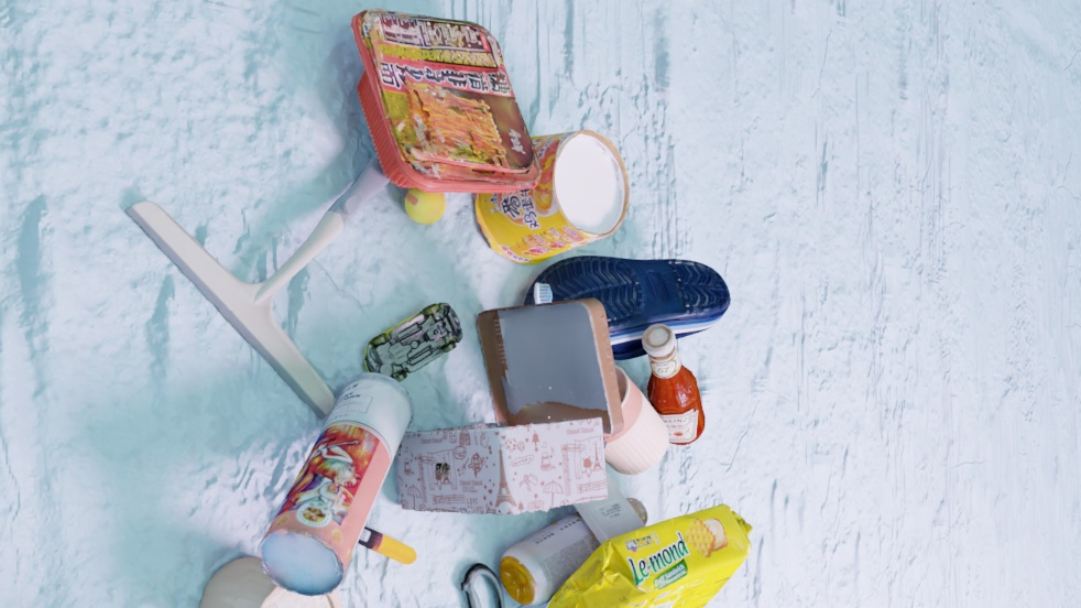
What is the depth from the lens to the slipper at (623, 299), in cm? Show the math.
Opposite edges: (523, 301), (726, 310)
Real size across the view: about 22.5 cm
Apparent size = sqrt((726 - 523)^2 + (310 - 301)^2) = 203 px
Focal length: about 1010 px
Distance = focal length * real size / apparent size = 1010 * 22.5 / 203 = 111.9 cm
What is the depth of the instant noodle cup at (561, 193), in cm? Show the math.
Opposite edges: (477, 223), (625, 167)
Real size across the view: about 16.4 cm
Apparent size = sqrt((625 - 477)^2 + (223 - 167)^2) = 158 px
Distance = focal length * real size / apparent size = 1010 * 16.4 / 158 = 104.8 cm
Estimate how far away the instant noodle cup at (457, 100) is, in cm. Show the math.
Opposite edges: (352, 18), (534, 182)
Real size across the view: about 23.0 cm
Apparent size = sqrt((534 - 352)^2 + (182 - 18)^2) = 245 px
Distance = focal length * real size / apparent size = 1010 * 23.0 / 245 = 94.8 cm
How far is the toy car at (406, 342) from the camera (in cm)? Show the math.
Opposite edges: (366, 371), (458, 317)
Real size across the view: about 10.3 cm
Apparent size = sqrt((458 - 366)^2 + (371 - 317)^2) = 107 px
Distance = focal length * real size / apparent size = 1010 * 10.3 / 107 = 97.2 cm
